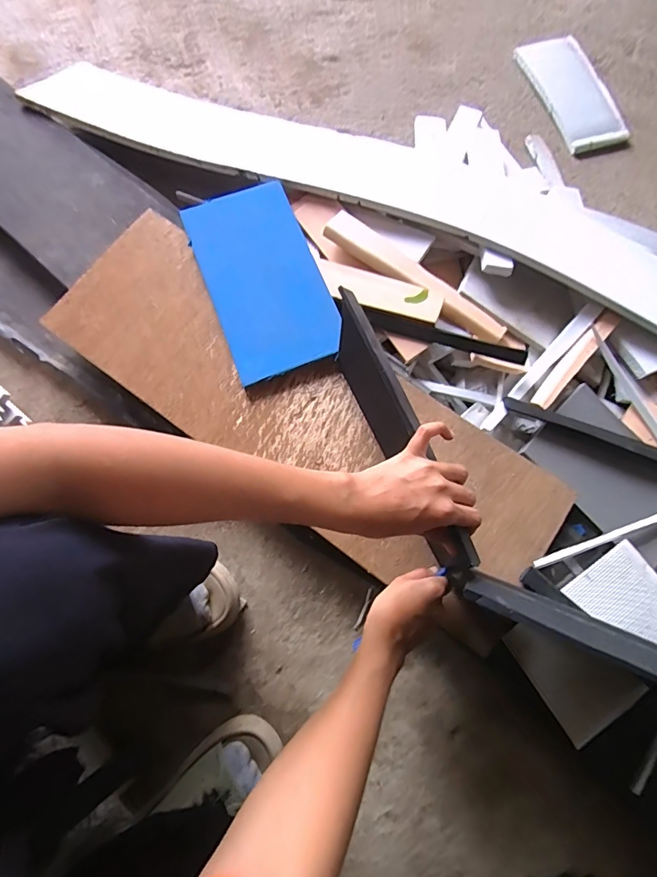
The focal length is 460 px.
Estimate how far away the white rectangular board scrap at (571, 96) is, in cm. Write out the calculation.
Opposite edges: (540, 41), (604, 149)
Physical span ≈ 22.9 cm
Span in pixels = sqrt((604 - 540)^2 + (149 - 41)^2) = 126 px
Depth = focal length * physical span / span in pixels = 460 * 22.9 / 126 = 83.6 cm
